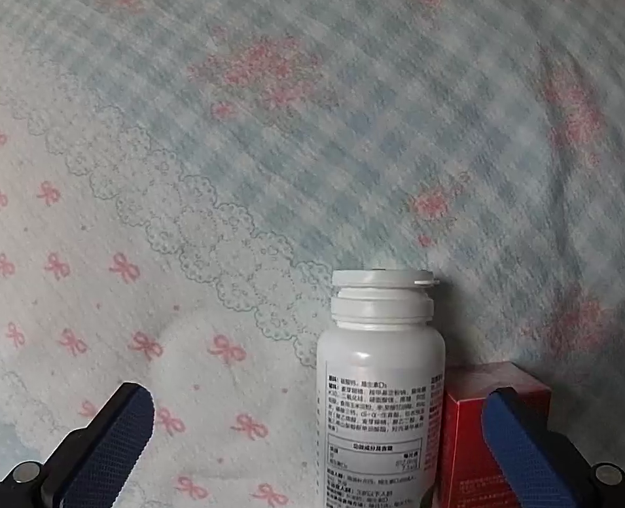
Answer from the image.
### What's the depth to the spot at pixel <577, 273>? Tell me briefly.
Looks like 6.9in.

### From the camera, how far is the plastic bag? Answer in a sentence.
I'd need a view that shows the plastic bag, and this one doesn't.

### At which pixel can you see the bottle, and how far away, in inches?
<375, 406>, 5.3in

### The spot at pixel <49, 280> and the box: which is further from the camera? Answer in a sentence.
The spot at pixel <49, 280> sits farther back.

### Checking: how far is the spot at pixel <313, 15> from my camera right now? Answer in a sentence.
That's 7.2in.

